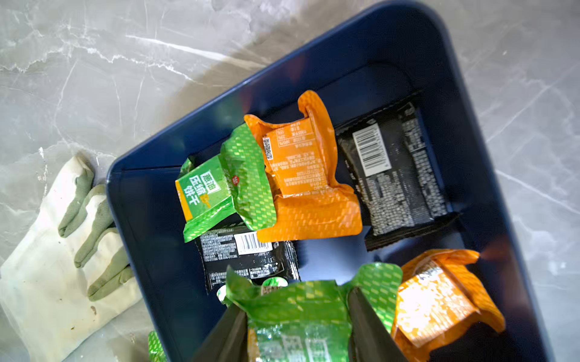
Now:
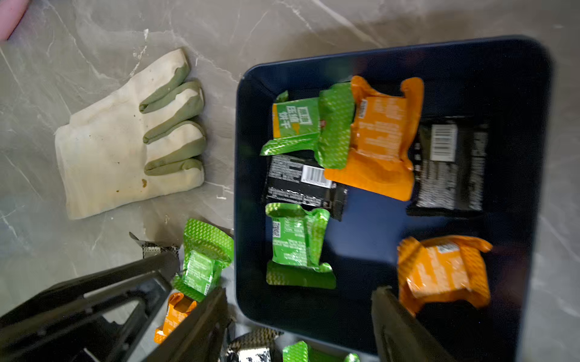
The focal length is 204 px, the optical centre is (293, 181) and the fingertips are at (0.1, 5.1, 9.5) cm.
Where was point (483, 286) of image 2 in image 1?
[490, 305]
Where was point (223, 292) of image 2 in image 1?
out of view
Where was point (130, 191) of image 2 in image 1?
[84, 323]
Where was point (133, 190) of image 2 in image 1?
[87, 321]
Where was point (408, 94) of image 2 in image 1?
[310, 111]
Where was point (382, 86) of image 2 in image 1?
[283, 111]
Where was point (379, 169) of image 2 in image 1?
[316, 207]
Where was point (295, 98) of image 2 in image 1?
[200, 163]
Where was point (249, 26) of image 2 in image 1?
[131, 103]
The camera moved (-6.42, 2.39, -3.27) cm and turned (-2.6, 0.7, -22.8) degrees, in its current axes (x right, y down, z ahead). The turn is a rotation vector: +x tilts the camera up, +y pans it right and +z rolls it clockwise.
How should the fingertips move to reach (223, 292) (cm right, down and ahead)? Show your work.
Same point in image 1: out of view, so can't triangulate
Depth by eye ≈ 8.8 cm
Right of the camera ≈ -3.0 cm
Down from the camera ≈ 4.4 cm
From the fingertips = (right, down, depth) - fingertips = (-3.0, 4.4, 8.8) - (0.1, 5.1, 9.5) = (-3.1, -0.7, -0.7) cm
Would the fingertips close on that exact spot? maybe
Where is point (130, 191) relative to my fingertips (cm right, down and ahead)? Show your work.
Same point in image 1: (84, 323)
Lens distortion: small
With the camera's turn undone = (84, 323) rotated by (2.6, -0.7, 22.8) degrees = (46, 221)
Parallax in x = 46 - 130 = -84 px
Pixels from centre = 46 - 293 = -247 px
Depth = (focal length × move right - pixels from centre × move ahead) / parallax = (204 × (-6.42) - (-247) × (-3.27)) / (-84) = (-1309.68 - 807.69) / (-84) = -2117.37 / (-84) = 25.2 cm
Right of the camera = (x - centre x) × depth / focal length = (130 - 293) × 25.2 / 204 = -20.1 cm
Down from the camera = (y - centre y) × depth / focal length = (191 - 181) × 25.2 / 204 = 1.2 cm
From the fingertips = (right, down, depth) - fingertips = (-20.1, 1.2, 25.2) - (0.1, 5.1, 9.5) = (-20.2, -3.9, 15.7) cm
Would the fingertips close on that exact spot? no
